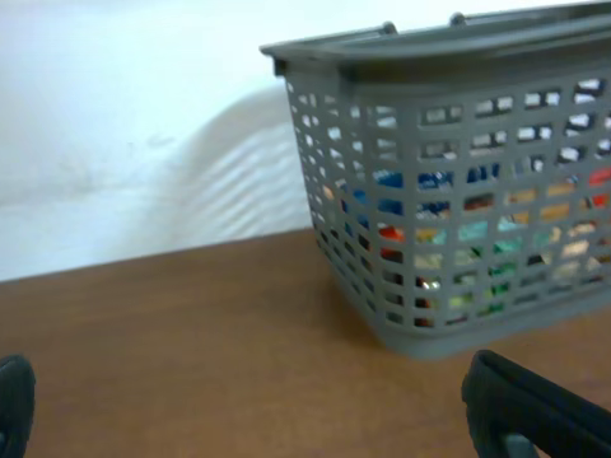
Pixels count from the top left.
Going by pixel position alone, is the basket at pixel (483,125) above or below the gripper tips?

above

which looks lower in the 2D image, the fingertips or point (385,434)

point (385,434)

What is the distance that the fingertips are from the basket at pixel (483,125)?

roughly 23.6 cm

